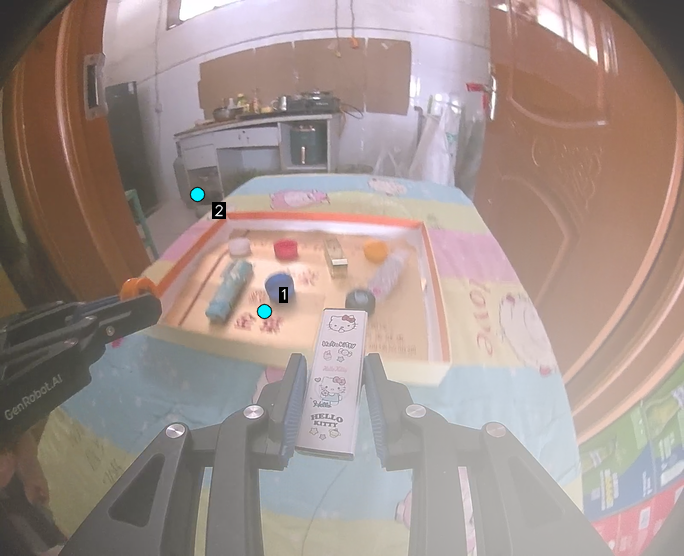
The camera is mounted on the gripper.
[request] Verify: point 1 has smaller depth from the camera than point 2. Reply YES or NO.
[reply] YES
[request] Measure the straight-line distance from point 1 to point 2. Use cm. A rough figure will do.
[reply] 211 centimetres
